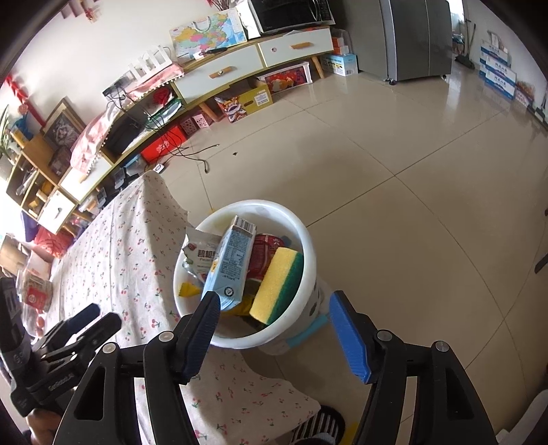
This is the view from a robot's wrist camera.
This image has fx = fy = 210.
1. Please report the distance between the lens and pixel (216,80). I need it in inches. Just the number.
32.9
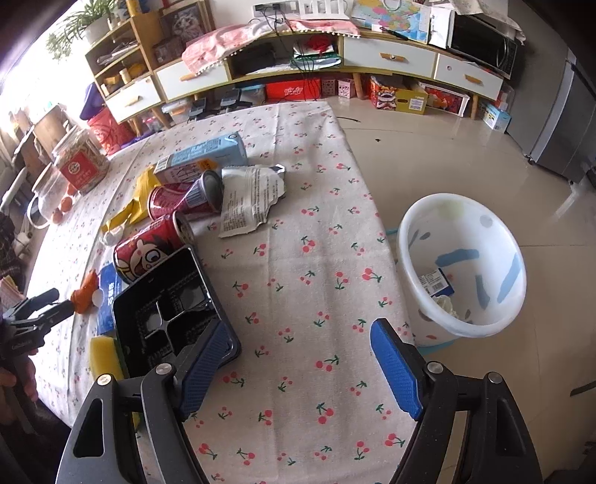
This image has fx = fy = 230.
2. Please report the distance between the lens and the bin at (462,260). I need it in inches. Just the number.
12.4
